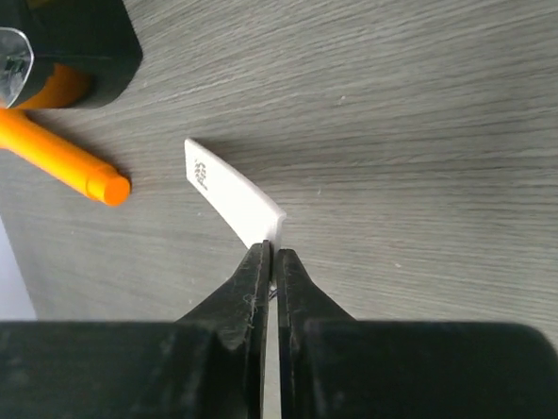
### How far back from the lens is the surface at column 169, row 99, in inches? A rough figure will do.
11 in, roughly.

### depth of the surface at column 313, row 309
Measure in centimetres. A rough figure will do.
Maybe 9 cm.

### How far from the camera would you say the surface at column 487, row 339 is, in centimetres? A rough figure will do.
Looks like 3 cm.

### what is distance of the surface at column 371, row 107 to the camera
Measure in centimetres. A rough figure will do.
About 18 cm from the camera.

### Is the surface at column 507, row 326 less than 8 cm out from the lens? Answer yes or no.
Yes

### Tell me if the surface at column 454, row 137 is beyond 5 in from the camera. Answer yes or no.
Yes

